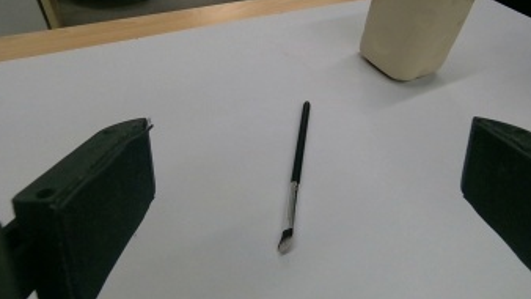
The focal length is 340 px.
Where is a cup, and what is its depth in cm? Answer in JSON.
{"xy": [418, 18], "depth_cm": 32.9}
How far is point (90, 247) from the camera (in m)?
0.065
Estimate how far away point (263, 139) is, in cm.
30.2
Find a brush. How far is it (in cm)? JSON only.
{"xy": [294, 173], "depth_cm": 27.0}
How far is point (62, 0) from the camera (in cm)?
172.3
